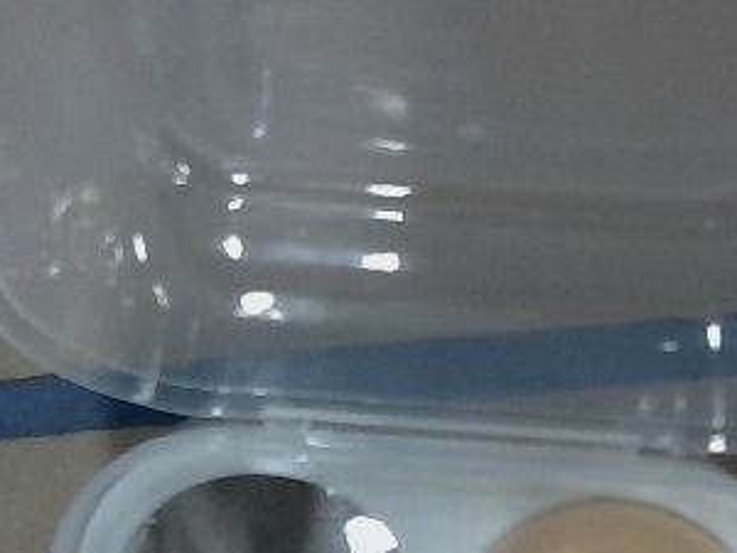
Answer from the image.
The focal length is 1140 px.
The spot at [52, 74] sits 176mm from the camera.
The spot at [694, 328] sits 172mm from the camera.
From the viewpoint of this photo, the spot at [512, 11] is 169mm away.
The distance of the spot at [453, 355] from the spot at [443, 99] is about 39mm.
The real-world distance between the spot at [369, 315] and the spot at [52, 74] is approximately 60mm.
